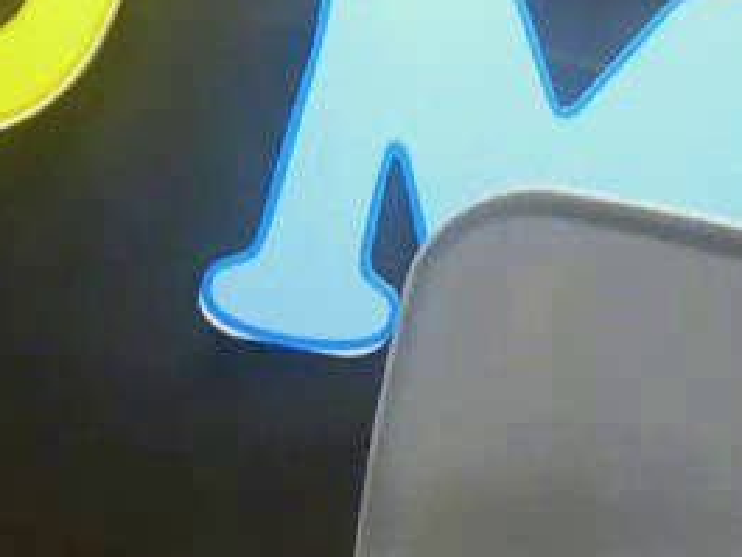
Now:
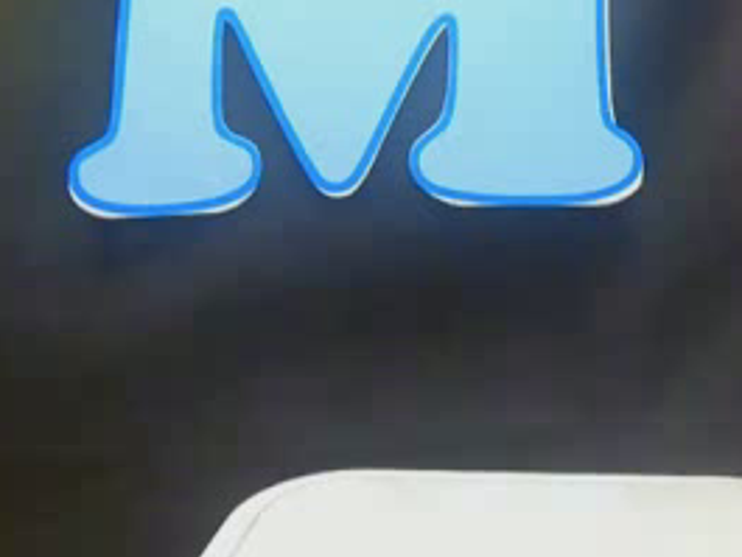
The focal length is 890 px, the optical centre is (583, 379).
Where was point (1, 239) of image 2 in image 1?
[118, 322]
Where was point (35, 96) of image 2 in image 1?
[185, 184]
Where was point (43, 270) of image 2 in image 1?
[154, 364]
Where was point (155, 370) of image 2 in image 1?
[242, 492]
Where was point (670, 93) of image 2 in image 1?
out of view
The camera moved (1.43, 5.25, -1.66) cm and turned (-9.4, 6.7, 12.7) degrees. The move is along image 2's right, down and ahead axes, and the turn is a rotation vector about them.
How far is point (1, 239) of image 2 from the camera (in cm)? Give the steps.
In image 1: (118, 322)
Lens distortion: too large to triangulate
Depth: about 45.3 cm
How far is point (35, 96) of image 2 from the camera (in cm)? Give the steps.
In image 1: (185, 184)
Lens distortion: too large to triangulate
Depth: about 43.6 cm
